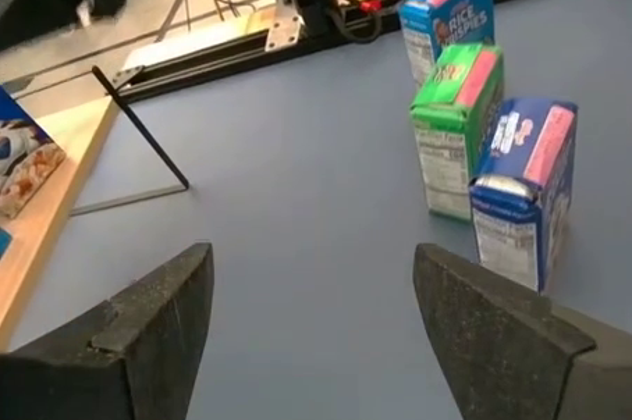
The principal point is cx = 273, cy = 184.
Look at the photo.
Relative to the point where the closed fingertips meet, find the position of the pink strip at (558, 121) along the camera axes x right, y down, z forward. Give the answer in mm. (147, -53, 138)
